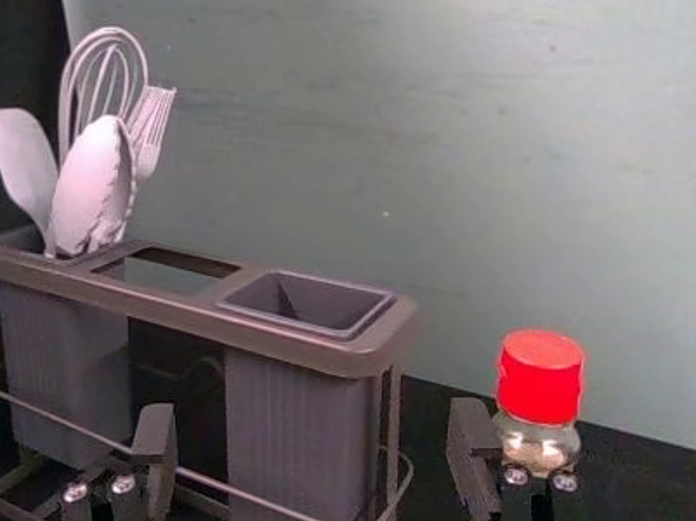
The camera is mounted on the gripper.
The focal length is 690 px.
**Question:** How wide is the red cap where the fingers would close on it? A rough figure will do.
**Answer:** Roughly 0.03 meters.

